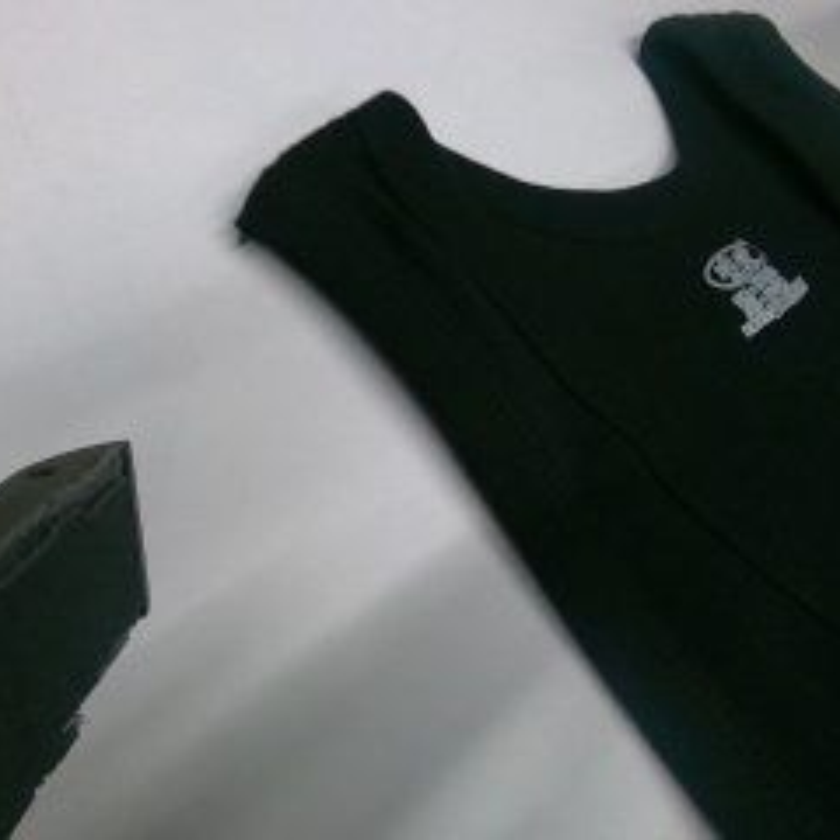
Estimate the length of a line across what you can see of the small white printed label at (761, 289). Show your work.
Physical size: about 2.4 cm
Endpoints: (731, 246), (781, 318)
Size in pixels = sqrt((781 - 731)^2 + (318 - 246)^2) = 88 px
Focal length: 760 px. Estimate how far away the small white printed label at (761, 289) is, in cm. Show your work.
Depth = focal length * physical size / size in pixels = 760 * 2.4 / 88 = 20.7 cm
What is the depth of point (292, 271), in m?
0.159
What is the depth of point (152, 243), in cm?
15.2
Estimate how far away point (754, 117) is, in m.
0.231
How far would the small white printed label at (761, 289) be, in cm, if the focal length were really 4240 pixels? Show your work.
Depth = focal length * physical size / size in pixels = 4240 * 2.4 / 88 = 115.6 cm
